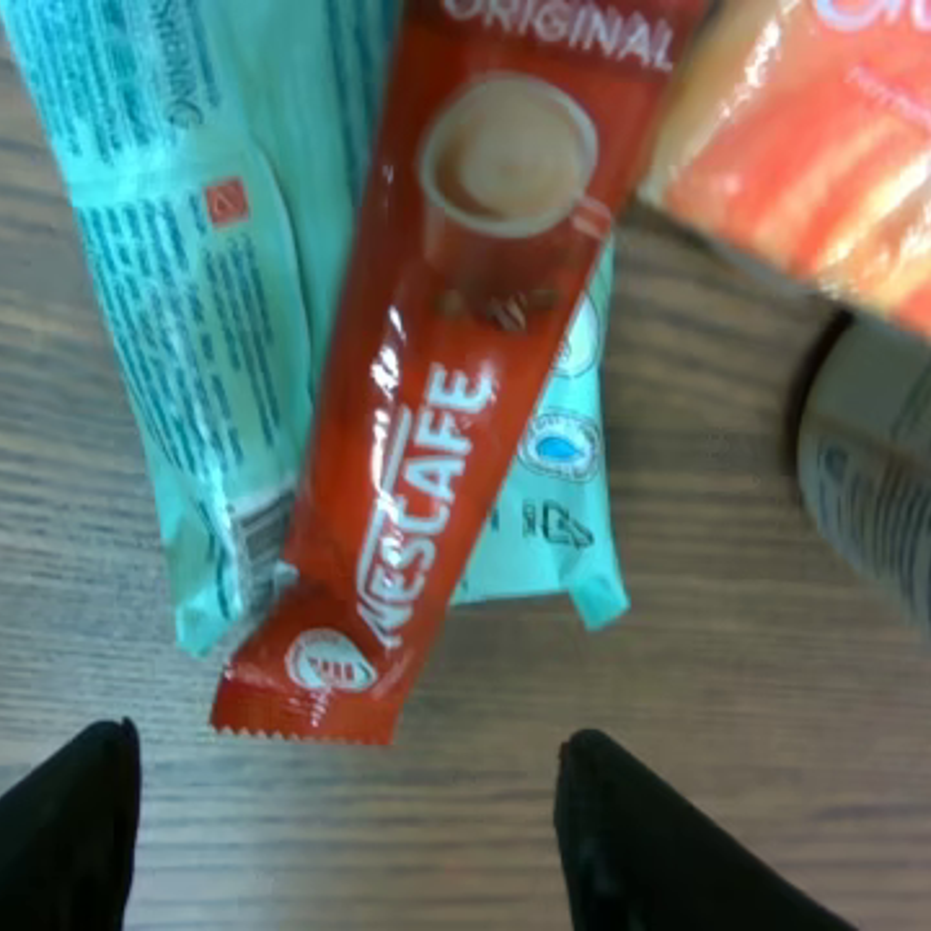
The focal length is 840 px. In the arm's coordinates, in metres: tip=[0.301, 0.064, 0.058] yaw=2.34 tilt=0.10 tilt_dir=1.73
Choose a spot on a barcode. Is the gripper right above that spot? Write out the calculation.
Barcode: at (262, 521)
Going straight down, the gripper lands at: (334, 579)
Error right in the picture: about -0.011 m
Error up in the picture: about 0.005 m
Picture right, in the arm's axes = (cos(yaw), sin(yaw)) = (cos(2.34), sin(2.34)) = (-0.696, 0.718)
Picture up, in the arm's axes = (-sin(yaw), cos(yaw)) = (-0.718, -0.696)
Move = error right * picture right + error up * picture up = -0.011 * (-0.696, 0.718) + 0.005 * (-0.718, -0.696) = (0.004, -0.011) m
Target = tip + move = (0.301, 0.064) + (0.004, -0.011) = (0.305, 0.053) m
Length of the move = sqrt(0.004^2 + (-0.011)^2) = 0.012 m
Lined up (within 0.02 m)? 0.012 < 0.02, so yes
